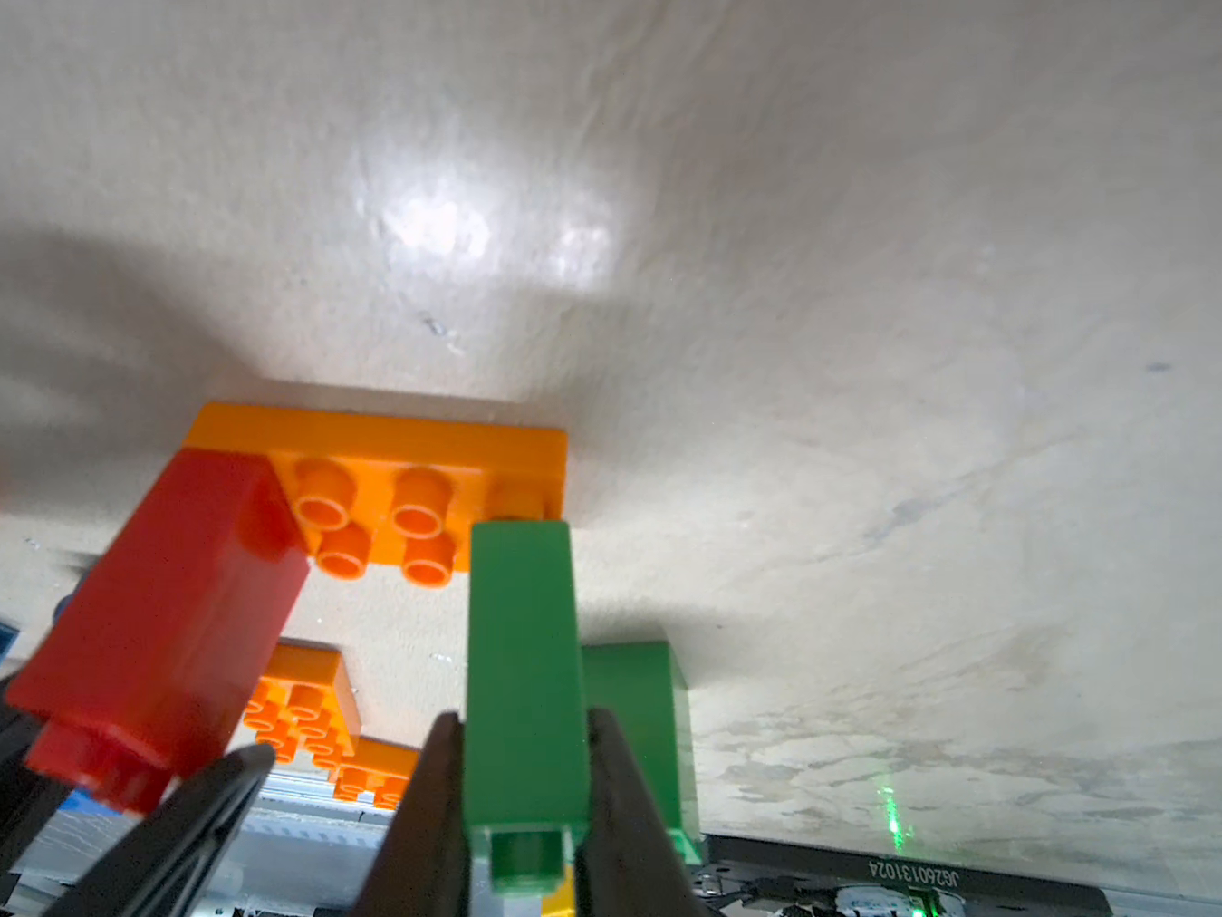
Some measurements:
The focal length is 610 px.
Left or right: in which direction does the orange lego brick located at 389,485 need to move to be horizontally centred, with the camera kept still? right
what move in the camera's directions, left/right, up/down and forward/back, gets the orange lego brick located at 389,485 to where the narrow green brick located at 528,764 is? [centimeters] 2.3cm to the right; 2.8cm down; 2.9cm back
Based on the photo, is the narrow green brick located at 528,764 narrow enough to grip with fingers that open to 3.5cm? yep
